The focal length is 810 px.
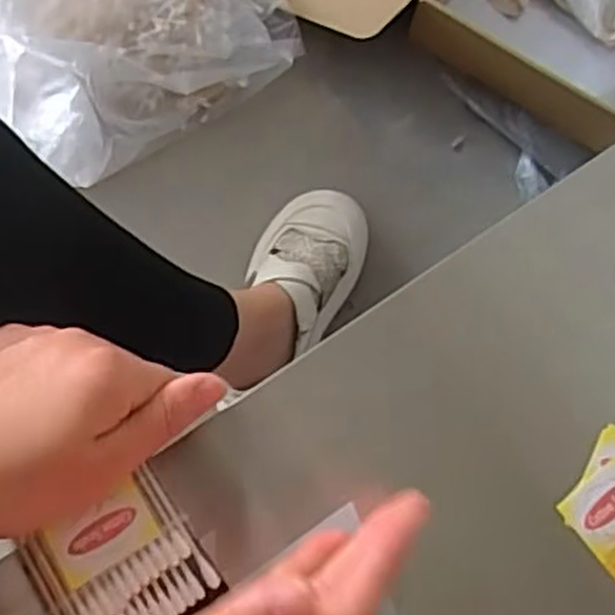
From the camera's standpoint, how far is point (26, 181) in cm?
45.6

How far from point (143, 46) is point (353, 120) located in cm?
23.7

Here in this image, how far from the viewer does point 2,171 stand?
17.43 inches

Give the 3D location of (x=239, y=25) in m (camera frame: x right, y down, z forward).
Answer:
(-0.068, -0.279, 0.781)

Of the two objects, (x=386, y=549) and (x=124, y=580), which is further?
(x=124, y=580)

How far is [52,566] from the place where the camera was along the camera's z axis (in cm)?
32.0

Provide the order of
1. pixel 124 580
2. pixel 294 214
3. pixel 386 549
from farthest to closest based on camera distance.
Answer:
pixel 294 214
pixel 124 580
pixel 386 549

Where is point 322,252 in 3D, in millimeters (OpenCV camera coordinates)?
(13, -53, 770)

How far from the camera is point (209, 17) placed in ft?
2.594

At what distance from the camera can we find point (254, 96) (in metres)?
0.852

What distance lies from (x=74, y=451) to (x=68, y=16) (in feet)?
2.001

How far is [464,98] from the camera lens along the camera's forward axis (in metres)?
0.844

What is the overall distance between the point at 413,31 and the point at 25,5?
1.275 feet

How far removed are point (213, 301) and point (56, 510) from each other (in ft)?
1.132

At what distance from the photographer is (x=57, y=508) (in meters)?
0.300

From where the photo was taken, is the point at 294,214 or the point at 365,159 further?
the point at 365,159

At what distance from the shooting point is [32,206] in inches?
18.63

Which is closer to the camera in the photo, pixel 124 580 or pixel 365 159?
pixel 124 580

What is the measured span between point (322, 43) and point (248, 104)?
0.331 feet

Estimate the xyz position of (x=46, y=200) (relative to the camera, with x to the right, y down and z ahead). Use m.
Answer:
(-0.156, -0.064, 0.475)

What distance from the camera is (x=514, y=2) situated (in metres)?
0.882

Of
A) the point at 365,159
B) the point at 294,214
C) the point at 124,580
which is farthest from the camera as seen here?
the point at 365,159

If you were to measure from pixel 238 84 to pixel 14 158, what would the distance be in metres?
0.419
